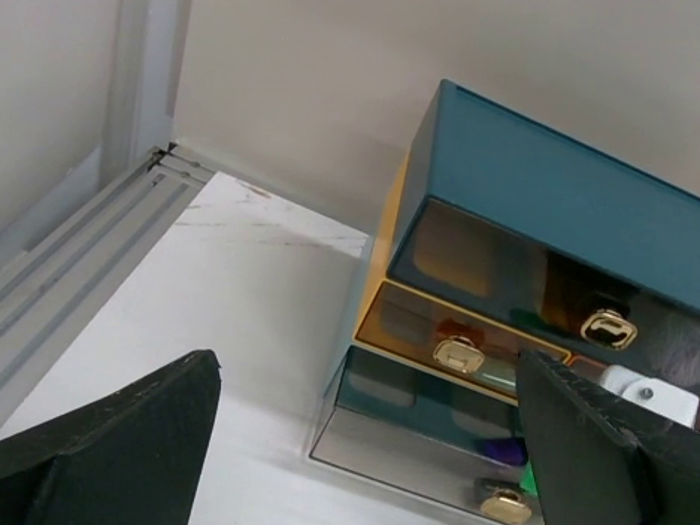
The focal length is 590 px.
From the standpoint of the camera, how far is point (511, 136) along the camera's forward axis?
1.717 ft

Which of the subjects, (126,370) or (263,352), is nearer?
(126,370)

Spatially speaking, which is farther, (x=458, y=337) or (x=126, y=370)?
(x=126, y=370)

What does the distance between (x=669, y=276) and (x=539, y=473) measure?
36.8cm

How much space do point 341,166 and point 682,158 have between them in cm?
40.1

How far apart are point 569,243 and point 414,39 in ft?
1.10

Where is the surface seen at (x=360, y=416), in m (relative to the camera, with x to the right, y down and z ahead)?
(0.010, 0.140, 0.524)

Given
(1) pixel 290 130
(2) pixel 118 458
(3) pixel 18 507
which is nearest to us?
(3) pixel 18 507

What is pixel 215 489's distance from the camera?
42.9 centimetres

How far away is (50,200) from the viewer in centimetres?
71.4

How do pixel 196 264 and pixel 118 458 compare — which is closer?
pixel 118 458

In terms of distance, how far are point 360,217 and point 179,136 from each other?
9.91 inches

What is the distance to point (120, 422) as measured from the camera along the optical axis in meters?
0.10

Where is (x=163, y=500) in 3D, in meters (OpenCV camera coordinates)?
(-0.036, 0.046, 0.112)

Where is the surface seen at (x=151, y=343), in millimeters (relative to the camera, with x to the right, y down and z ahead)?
(-171, 71, 511)

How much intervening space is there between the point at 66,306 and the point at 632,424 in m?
0.52

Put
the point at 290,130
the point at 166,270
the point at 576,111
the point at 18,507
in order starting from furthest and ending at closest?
the point at 290,130, the point at 576,111, the point at 166,270, the point at 18,507

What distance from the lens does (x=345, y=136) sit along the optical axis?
71.9cm

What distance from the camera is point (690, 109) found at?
0.62m

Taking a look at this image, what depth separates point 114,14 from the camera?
2.251ft

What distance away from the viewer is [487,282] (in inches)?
16.54

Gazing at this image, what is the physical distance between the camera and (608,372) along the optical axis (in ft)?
0.90

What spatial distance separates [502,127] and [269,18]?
29.9cm
